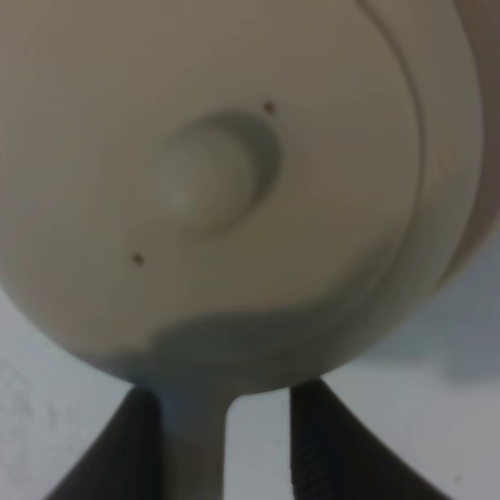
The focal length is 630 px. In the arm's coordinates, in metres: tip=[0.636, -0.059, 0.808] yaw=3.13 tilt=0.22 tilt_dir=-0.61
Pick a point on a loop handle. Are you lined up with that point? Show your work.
Loop handle: at (193, 438)
Spot straight below the gripper: (210, 409)
Error right in the image ≈ -0.001 m
Error up in the image ≈ 0.002 m
Image right, in the arm's axes = (cos(yaw), sin(yaw)) = (cos(3.13), sin(3.13)) = (-1.000, 0.012)
Image up, in the arm's axes = (-sin(yaw), cos(yaw)) = (-0.012, -1.000)
Move = error right × image right + error up × image up = -0.001 × (-1.000, 0.012) + 0.002 × (-0.012, -1.000) = (0.001, -0.002) m
Goal = tip + move = (0.636, -0.059) + (0.001, -0.002) = (0.637, -0.061) m
Distance to move = √(0.001² + (-0.002)²) = 0.002 m
Lined up (within 0.02 m)? 0.002 < 0.02, so yes
